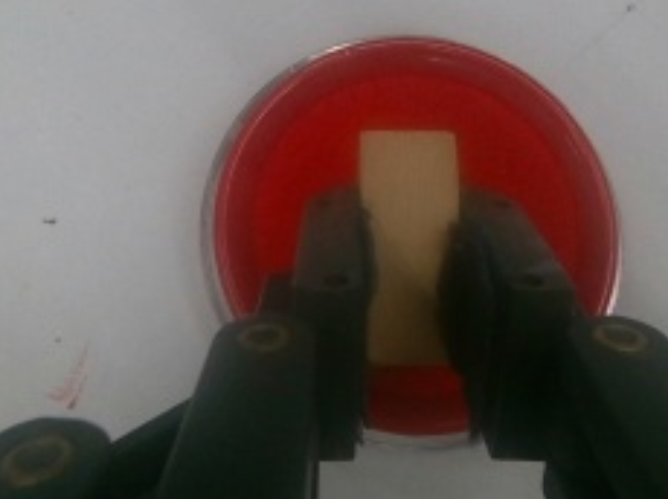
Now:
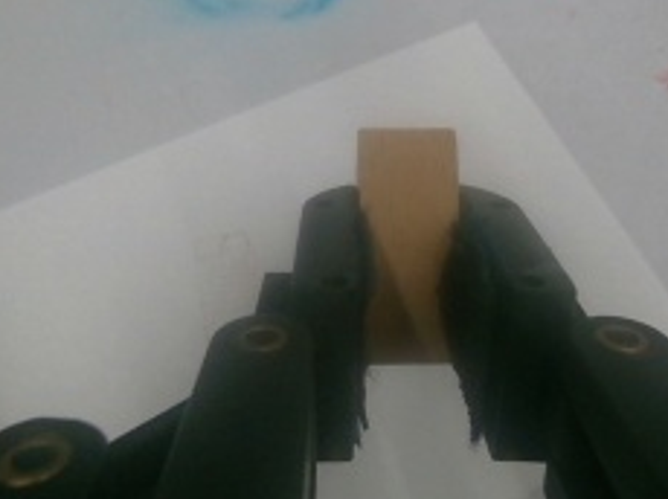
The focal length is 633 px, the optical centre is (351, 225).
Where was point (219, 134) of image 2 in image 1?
out of view
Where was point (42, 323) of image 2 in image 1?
out of view
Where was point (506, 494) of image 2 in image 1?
out of view
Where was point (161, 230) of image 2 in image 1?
out of view
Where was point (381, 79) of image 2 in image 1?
out of view
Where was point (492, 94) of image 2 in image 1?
out of view
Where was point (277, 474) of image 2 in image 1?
on the gripper
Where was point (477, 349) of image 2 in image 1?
on the gripper
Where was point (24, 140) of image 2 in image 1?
out of view
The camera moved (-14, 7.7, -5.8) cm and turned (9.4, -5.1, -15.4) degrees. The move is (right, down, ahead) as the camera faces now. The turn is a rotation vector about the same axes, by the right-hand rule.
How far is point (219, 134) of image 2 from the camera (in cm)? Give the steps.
Match in image 1: out of view, so can't triangulate
Estimated depth: about 15.9 cm
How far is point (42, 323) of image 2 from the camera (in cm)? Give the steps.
Match in image 1: out of view, so can't triangulate
Estimated depth: about 13.9 cm
